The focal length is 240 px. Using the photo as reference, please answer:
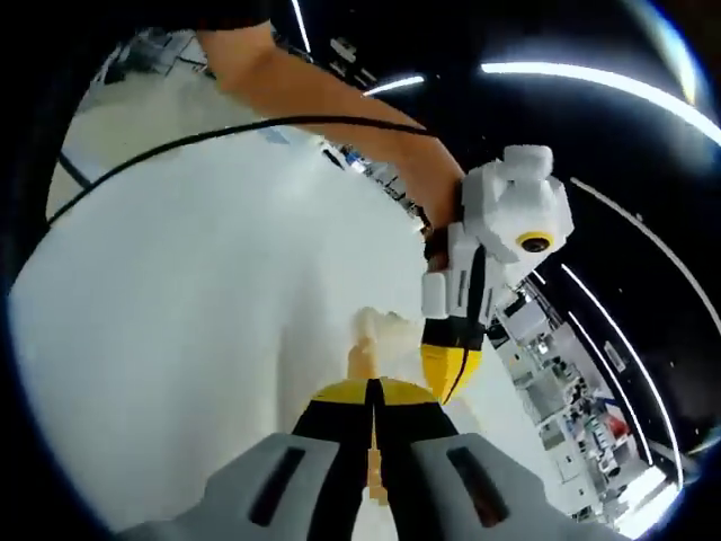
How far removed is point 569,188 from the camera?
7.423 feet

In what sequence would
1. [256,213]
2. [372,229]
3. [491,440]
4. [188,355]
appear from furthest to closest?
[372,229] > [491,440] > [256,213] > [188,355]

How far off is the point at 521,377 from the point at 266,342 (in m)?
2.29

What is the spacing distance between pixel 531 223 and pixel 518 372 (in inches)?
89.05

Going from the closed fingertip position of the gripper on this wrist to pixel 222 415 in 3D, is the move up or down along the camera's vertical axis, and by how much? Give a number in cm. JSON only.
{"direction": "down", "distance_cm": 3.8}

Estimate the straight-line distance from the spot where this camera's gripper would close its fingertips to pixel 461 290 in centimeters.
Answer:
6.9

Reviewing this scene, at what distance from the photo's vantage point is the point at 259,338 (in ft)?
0.60

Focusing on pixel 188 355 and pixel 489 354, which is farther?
pixel 489 354

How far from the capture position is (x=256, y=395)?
146 millimetres

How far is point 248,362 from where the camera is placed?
6.30 inches

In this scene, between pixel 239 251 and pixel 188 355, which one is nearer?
pixel 188 355

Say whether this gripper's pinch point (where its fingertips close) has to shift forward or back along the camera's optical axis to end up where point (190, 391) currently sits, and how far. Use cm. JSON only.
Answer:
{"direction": "back", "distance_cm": 2.0}

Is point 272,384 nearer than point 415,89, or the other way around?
point 272,384

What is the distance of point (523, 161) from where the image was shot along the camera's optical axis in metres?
0.12

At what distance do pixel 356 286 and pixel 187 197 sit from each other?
0.926 feet

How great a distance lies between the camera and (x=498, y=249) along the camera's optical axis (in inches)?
6.43

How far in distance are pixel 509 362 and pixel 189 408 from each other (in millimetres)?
2394

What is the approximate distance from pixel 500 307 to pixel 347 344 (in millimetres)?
2664

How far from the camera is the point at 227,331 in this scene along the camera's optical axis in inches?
6.38

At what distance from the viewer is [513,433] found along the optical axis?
42.1cm

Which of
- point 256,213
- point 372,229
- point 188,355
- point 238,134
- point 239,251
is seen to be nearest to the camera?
point 188,355

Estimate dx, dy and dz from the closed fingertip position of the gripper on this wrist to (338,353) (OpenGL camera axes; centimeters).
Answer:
(-4.9, -2.9, -11.9)

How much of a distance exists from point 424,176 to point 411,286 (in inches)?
17.35

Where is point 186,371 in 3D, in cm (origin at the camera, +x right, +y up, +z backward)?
(-12.6, -6.5, -11.4)

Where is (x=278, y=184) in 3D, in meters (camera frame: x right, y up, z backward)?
(-0.187, 0.181, -0.420)

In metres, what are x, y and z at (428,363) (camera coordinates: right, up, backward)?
(0.037, -0.059, -0.150)

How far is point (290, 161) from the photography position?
1.847ft
